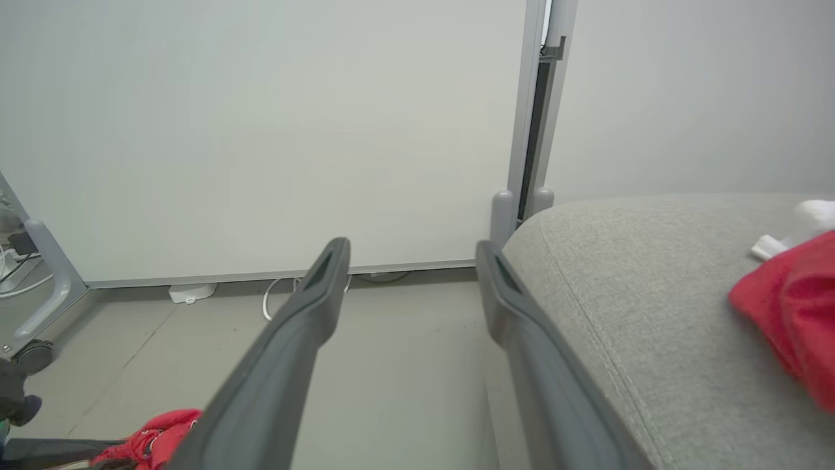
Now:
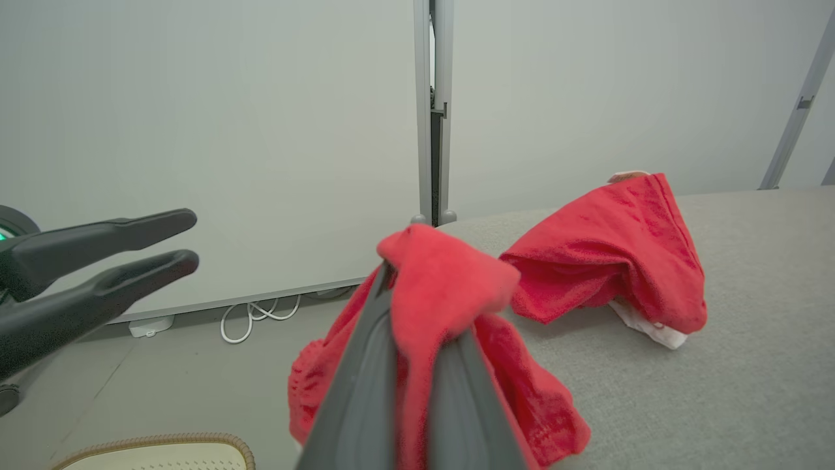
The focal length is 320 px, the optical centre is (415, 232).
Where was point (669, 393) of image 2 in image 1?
out of view
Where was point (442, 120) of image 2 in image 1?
[555, 65]
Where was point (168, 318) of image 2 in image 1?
[210, 286]
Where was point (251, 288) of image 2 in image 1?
[297, 262]
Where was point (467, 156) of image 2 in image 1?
[580, 117]
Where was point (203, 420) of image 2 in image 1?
hidden
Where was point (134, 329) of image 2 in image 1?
[174, 294]
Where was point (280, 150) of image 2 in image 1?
[340, 94]
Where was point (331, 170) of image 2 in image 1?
[400, 124]
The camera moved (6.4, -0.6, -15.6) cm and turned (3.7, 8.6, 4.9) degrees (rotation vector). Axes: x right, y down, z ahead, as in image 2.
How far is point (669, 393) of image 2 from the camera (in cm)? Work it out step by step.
Match in image 1: out of view, so can't triangulate
Depth by eye ≈ 22.3 cm
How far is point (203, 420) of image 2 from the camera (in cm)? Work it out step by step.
Match in image 1: hidden, so can't triangulate
Depth by eye ≈ 60.0 cm
